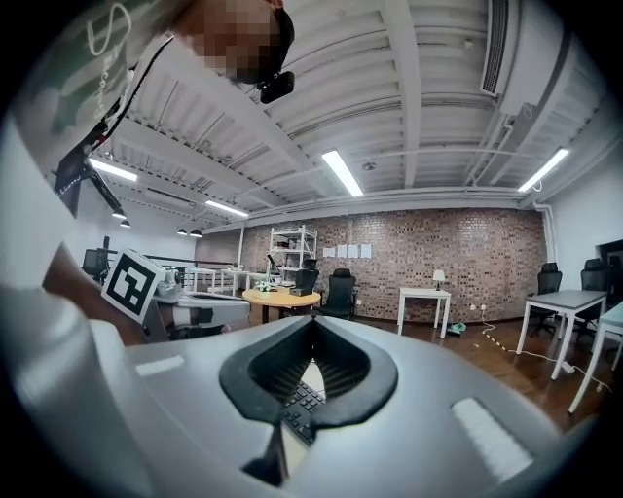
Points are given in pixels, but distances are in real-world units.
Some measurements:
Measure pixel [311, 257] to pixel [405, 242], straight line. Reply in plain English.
~6.9 ft
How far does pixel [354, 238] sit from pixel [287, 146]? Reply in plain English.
Roughly 7.4 ft in a straight line.
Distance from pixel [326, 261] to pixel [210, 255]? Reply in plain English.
Approximately 14.0 ft.
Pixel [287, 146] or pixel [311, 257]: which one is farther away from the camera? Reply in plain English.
Pixel [311, 257] is further.
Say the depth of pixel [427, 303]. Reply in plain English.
Estimated at 7.6 ft.
